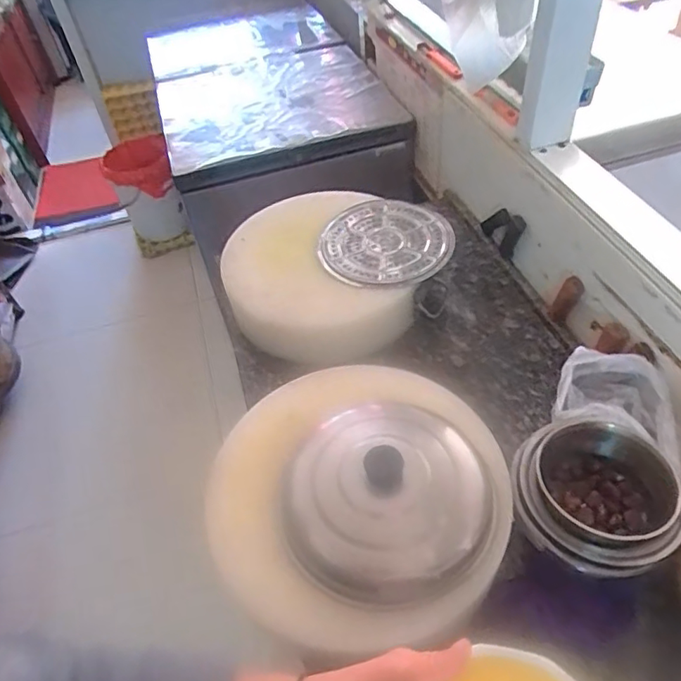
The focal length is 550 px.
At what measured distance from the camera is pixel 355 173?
1.406m

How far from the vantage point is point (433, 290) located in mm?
1010

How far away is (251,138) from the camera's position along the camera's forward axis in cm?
129.6

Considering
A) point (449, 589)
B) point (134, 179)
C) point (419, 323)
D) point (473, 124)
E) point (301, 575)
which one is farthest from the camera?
point (134, 179)

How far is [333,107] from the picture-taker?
141.9 cm

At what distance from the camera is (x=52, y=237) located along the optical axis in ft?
8.022

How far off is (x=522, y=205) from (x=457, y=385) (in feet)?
1.101

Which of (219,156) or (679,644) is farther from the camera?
(219,156)

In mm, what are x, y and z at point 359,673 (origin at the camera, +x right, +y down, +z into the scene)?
(14, 240, 396)

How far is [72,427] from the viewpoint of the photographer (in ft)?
6.431

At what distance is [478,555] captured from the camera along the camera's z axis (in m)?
0.599

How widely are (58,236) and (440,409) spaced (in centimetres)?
227.8

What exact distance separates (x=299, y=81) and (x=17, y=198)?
62.91 inches

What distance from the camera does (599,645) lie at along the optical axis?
64.1cm

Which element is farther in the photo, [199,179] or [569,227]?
[199,179]

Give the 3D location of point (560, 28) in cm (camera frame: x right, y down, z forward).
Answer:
(32.0, -45.5, 80.0)

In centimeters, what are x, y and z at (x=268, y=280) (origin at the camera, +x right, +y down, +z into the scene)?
(-13.3, -11.1, 101.5)

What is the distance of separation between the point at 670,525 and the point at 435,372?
416 millimetres

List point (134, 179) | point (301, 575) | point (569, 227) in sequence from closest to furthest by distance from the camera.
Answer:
1. point (301, 575)
2. point (569, 227)
3. point (134, 179)

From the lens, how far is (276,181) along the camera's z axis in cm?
133.5

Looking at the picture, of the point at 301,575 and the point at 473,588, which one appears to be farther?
the point at 301,575

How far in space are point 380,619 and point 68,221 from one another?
2.424 metres

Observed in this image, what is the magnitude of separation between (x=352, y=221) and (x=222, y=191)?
418 millimetres
